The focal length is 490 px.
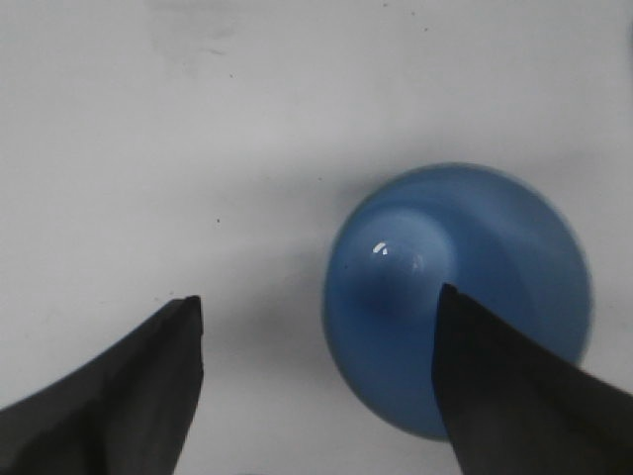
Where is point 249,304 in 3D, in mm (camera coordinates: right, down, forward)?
(-27, 35, 196)

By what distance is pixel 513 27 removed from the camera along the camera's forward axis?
199 mm

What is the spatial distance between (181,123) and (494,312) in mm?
147

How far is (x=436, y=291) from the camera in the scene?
7.77 inches

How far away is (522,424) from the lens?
0.076 m

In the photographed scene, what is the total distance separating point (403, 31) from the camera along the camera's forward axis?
0.198 metres

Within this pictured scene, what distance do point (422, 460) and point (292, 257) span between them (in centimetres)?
9.8

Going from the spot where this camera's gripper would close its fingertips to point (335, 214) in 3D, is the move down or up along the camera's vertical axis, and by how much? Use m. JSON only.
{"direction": "up", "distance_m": 0.034}

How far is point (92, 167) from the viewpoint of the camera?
7.60 inches

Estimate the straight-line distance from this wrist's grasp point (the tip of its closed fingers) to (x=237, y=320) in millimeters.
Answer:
86

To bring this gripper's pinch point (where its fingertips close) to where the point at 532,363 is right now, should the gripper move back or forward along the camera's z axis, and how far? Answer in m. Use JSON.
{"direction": "back", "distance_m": 0.036}

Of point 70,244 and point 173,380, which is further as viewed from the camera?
point 70,244

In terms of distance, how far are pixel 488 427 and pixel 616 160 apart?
0.511ft

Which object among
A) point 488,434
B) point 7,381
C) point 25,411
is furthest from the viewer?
point 7,381

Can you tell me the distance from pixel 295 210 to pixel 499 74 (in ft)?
0.326

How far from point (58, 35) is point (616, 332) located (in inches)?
9.96

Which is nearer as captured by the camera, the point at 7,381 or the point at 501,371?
the point at 501,371

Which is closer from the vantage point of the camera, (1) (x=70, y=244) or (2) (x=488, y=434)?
(2) (x=488, y=434)

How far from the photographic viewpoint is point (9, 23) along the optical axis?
192 mm

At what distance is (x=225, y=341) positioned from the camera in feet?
0.641

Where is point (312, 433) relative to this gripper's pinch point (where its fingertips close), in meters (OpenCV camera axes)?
(-0.002, 0.054, 0.081)

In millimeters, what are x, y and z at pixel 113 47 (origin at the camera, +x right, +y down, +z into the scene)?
(-80, -67, 193)

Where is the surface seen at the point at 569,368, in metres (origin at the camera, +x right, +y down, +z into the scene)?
(0.041, 0.024, 0.079)

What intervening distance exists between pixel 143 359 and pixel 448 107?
15.6 centimetres

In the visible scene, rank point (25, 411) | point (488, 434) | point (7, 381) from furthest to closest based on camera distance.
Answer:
point (7, 381) > point (488, 434) > point (25, 411)

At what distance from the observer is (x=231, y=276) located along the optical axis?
195mm

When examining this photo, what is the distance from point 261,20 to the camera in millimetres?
196
